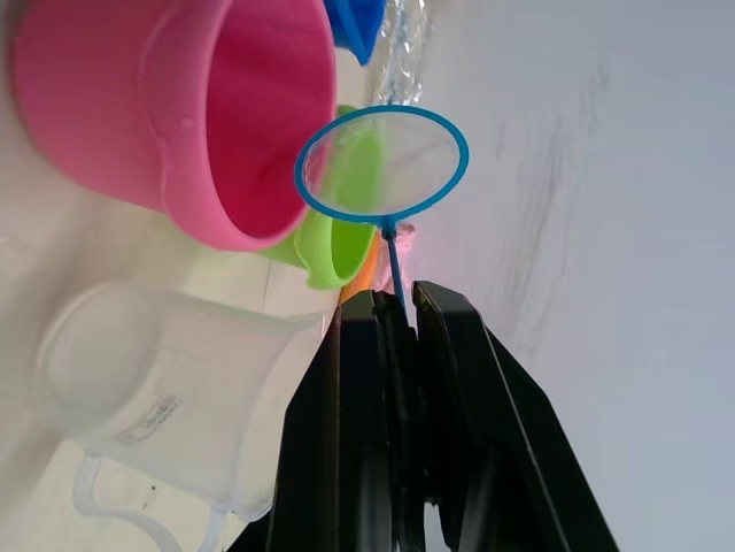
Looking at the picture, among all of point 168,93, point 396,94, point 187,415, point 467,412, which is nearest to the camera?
point 467,412

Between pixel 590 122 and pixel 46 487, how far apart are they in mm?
665

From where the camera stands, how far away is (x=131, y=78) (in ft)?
0.428

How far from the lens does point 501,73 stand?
0.616m

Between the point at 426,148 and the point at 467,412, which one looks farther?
the point at 426,148

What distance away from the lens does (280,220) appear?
0.200 metres

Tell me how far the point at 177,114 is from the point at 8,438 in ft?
0.496

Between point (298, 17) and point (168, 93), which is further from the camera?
point (298, 17)

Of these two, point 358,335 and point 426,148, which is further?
point 426,148

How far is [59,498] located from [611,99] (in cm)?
68.7

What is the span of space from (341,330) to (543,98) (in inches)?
25.11

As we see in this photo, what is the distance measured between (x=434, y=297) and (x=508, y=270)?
59.5 cm

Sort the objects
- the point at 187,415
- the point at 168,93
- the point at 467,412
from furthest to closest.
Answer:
1. the point at 187,415
2. the point at 168,93
3. the point at 467,412

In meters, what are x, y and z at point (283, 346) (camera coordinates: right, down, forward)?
(-0.035, 0.031, 0.182)

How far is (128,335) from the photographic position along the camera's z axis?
0.653 ft

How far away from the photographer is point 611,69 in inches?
22.97

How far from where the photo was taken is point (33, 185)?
16.3 cm

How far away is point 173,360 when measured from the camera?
0.189 metres

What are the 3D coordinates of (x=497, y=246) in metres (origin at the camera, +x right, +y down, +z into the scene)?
(0.186, -0.035, 0.644)

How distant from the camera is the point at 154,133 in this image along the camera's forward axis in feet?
0.441

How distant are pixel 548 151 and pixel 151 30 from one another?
0.586 metres

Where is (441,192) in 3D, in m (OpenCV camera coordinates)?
(0.027, -0.029, 0.164)

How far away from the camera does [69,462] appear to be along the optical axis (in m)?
0.201
